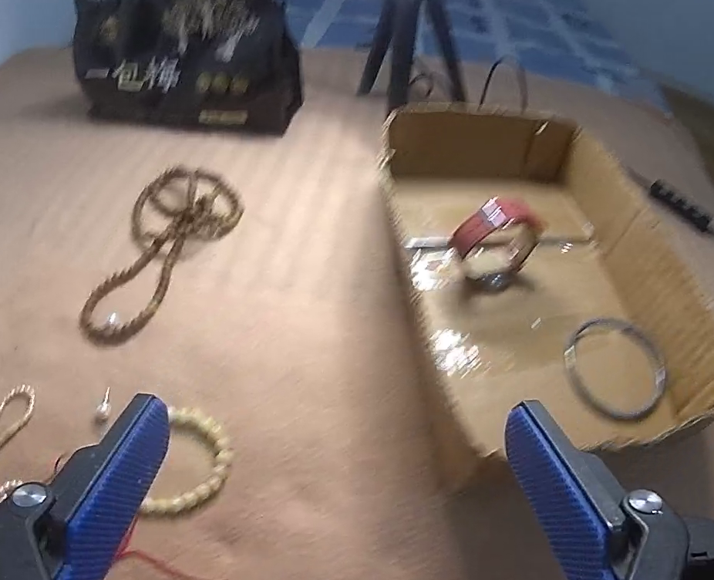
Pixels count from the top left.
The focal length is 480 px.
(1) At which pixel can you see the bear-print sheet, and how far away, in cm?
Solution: Not found
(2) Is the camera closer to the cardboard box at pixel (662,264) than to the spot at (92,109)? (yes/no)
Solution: Yes
